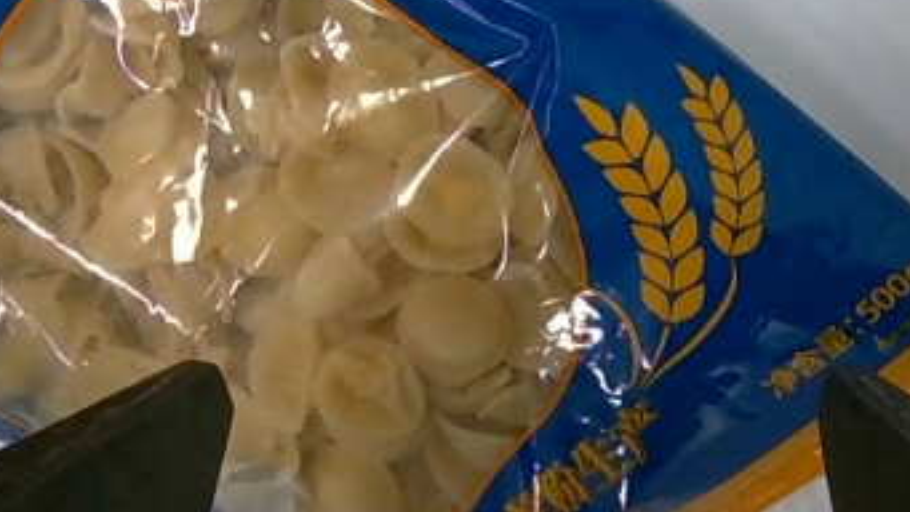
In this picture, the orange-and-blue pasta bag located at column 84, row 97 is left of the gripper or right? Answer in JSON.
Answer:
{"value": "left"}
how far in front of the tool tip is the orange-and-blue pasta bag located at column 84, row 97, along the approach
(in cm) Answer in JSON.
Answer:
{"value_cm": 5.6}
